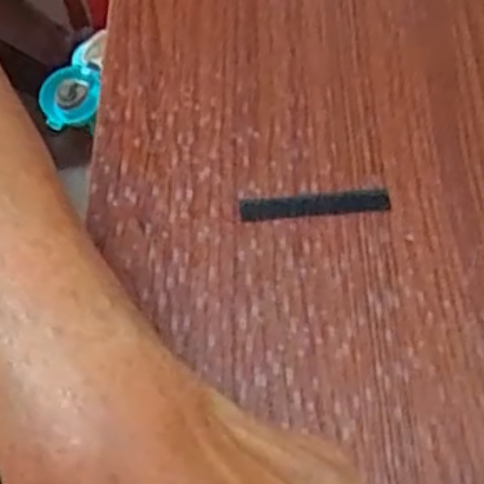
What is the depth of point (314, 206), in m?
0.29
